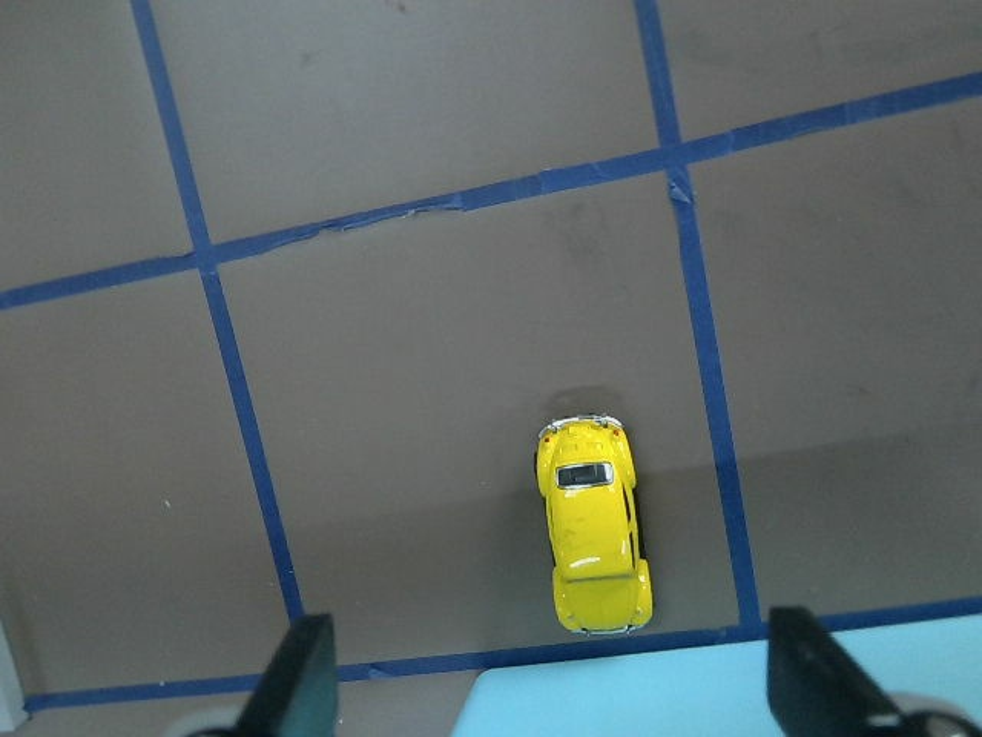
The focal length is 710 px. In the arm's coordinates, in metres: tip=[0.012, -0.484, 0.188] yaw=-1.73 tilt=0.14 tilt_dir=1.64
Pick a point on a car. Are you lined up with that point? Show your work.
Car: at (585, 464)
Where the gripper would land: (573, 445)
Offset right in the picture ≈ 0.006 m
Offset up in the picture ≈ -0.008 m
Picture right, in the arm's axes = (cos(yaw), sin(yaw)) = (cos(-1.73), sin(-1.73)) = (-0.159, -0.987)
Picture up, in the arm's axes = (-sin(yaw), cos(yaw)) = (0.987, -0.159)
Move = offset right × picture right + offset up × picture up = 0.006 × (-0.159, -0.987) + (-0.008) × (0.987, -0.159) = (-0.009, -0.005) m
Target = tip + move = (0.012, -0.484) + (-0.009, -0.005) = (0.003, -0.489) m
Distance to move = √((-0.009)² + (-0.005)²) = 0.010 m
Lined up (within 0.02 m)? 0.010 < 0.02, so yes
